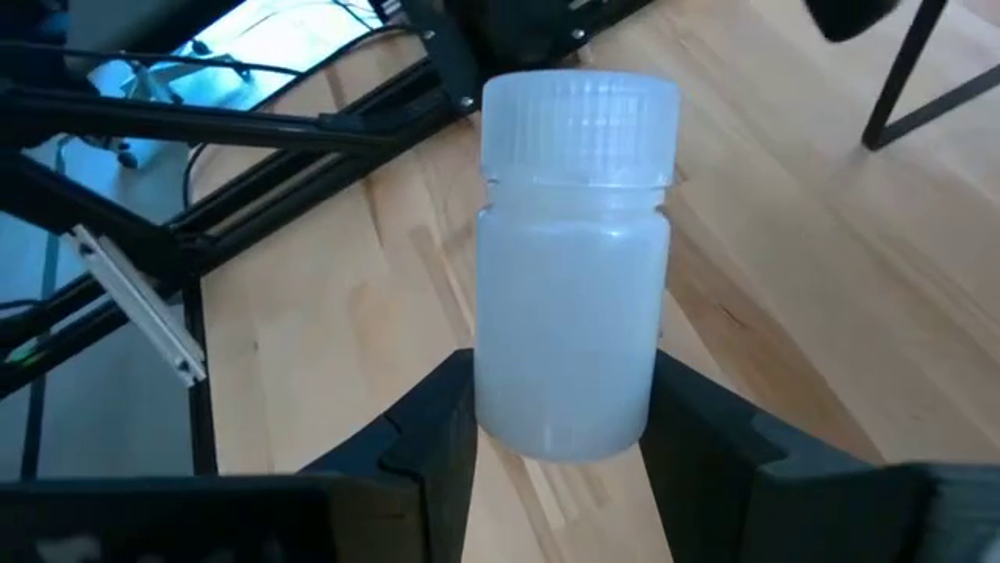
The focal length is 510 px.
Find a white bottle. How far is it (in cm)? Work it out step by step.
Pixel: (574, 266)
Endpoints: (560, 462), (583, 70)
Size in the image = sqrt((583 - 560)**2 + (462 - 70)**2) = 393 px
Actual size ~ 6.5 cm
Distance from the camera = focal length * actual size / size in the image = 510 * 6.5 / 393 = 8.4 cm
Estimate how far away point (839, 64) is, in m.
0.349
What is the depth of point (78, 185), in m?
0.379
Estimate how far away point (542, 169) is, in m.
0.078
